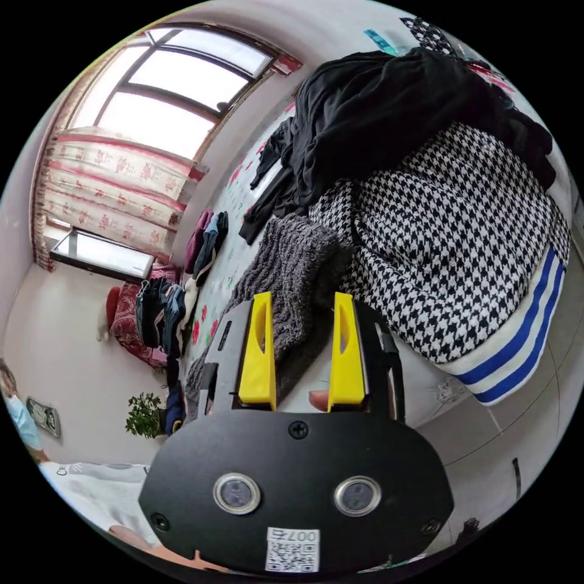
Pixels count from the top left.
From the lens, the spot at pixel [306, 424] is about 46 mm away.
Of the spot at pixel [294, 389] and the spot at pixel [232, 416], the one with the larger depth is the spot at pixel [294, 389].
In the real scene, the spot at pixel [232, 416] and the spot at pixel [306, 424] are separated by 25 mm, point to point.
